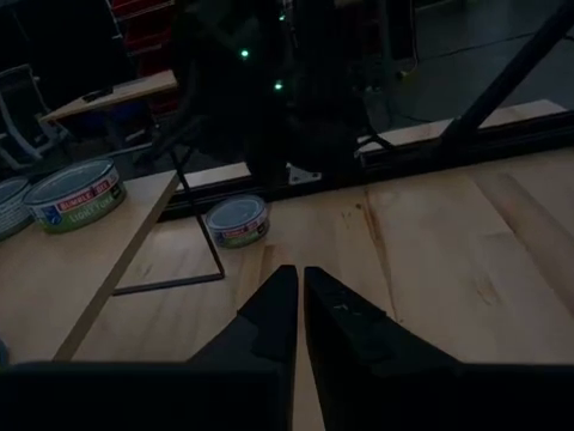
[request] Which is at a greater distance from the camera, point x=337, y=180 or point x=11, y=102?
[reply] point x=11, y=102
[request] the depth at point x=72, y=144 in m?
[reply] 3.29
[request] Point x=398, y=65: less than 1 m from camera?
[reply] nope
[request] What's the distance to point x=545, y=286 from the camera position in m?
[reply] 0.35
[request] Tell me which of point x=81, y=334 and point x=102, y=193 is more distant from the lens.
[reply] point x=102, y=193
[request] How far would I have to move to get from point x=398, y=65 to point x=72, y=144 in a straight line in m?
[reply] 2.97
